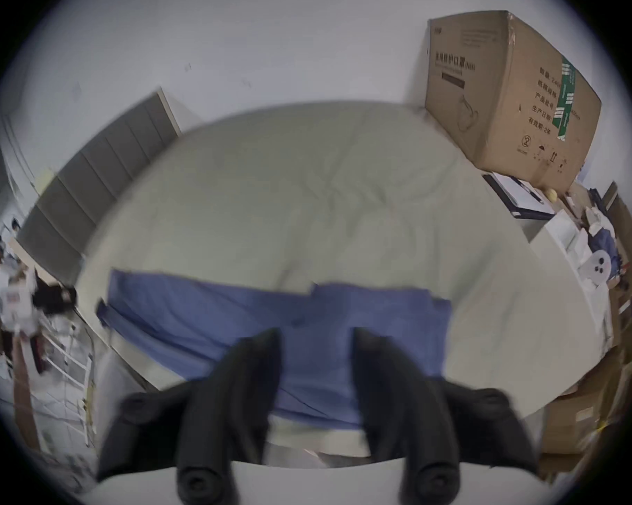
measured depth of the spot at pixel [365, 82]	703 millimeters
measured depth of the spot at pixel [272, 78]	730 millimeters
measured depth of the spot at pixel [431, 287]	254 millimeters
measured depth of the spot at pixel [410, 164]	422 millimeters
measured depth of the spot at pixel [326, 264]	296 millimeters
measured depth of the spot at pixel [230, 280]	298 millimeters
